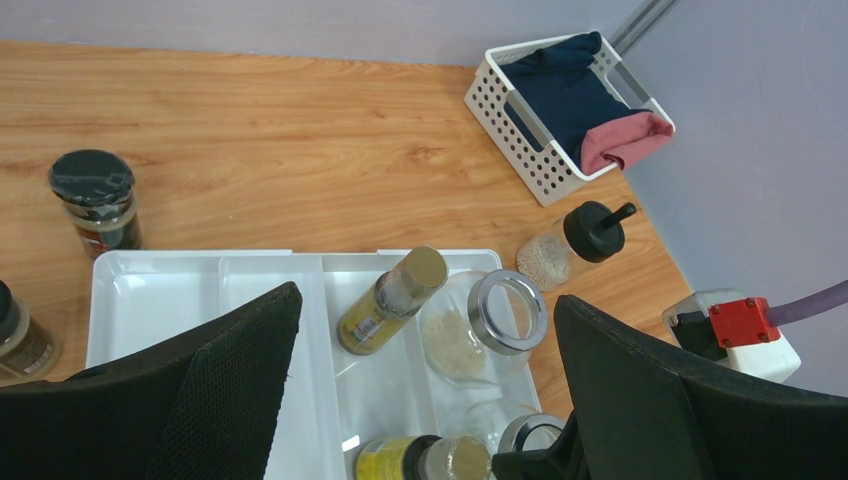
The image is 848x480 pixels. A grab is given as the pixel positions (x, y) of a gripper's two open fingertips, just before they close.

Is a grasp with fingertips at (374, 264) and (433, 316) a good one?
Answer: Yes

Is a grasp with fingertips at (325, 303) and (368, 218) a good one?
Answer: No

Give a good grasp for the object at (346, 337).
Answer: [[377, 261], [431, 318]]

